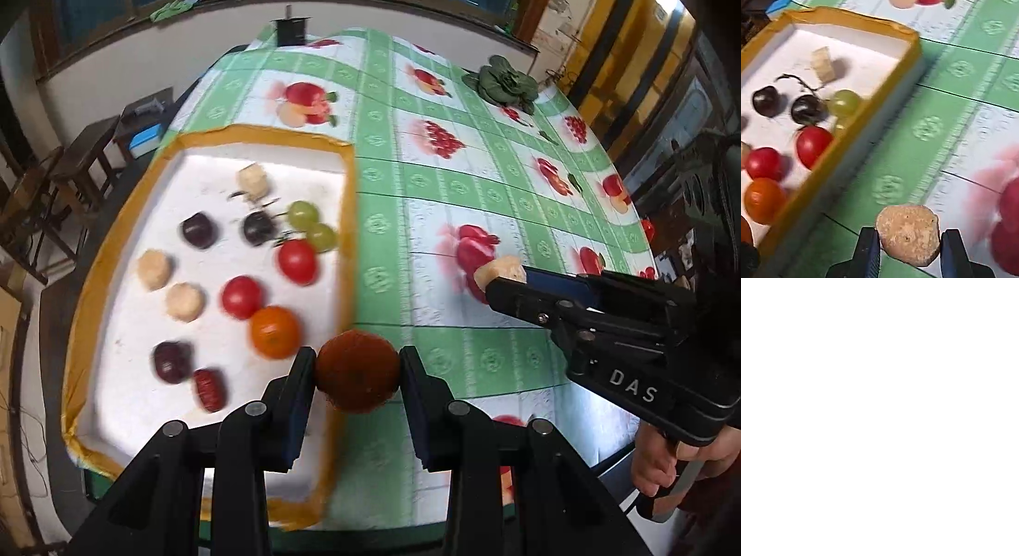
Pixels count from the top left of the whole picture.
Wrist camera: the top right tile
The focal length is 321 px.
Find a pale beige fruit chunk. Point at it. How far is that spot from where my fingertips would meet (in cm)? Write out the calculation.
Where the fingertips would meet: pixel (910, 243), depth ≈ 12.9 cm
Pale beige fruit chunk: pixel (908, 233), depth ≈ 11.5 cm
Ahead = object depth - fingertip depth = 11.5 - 12.9 = -1.4 cm
Right of the fingertips ≈ -0.1 cm
Down from the fingertips ≈ -0.8 cm
Total distance = √(ahead² + right² + down²) = √((-1.4)² + (-0.1)² + (-0.8)²) = 1.6 cm
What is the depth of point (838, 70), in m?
0.301
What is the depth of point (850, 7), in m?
0.336
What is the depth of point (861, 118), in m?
0.220
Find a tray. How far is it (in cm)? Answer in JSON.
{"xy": [899, 68], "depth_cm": 23.9}
